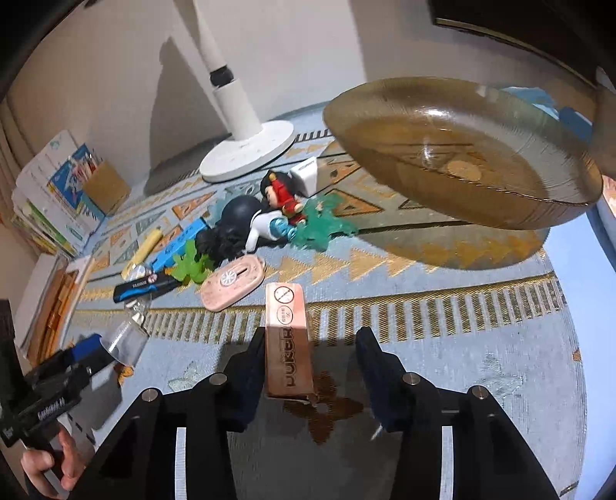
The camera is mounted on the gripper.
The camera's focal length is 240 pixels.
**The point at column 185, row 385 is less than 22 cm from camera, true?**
Yes.

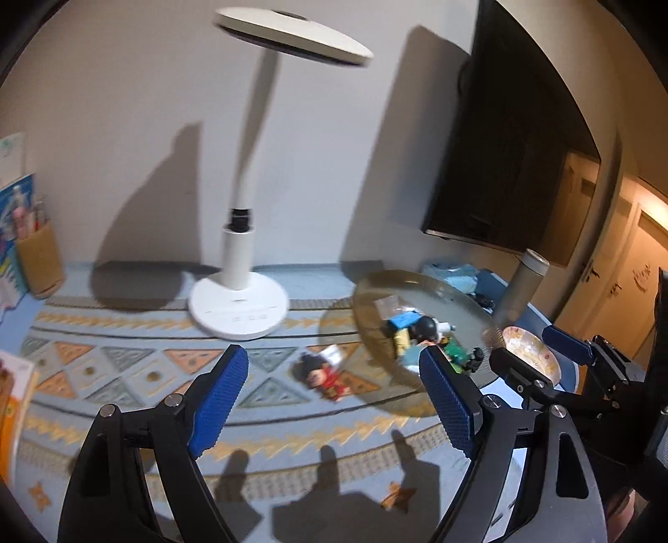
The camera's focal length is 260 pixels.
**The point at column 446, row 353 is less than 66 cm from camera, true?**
Yes.

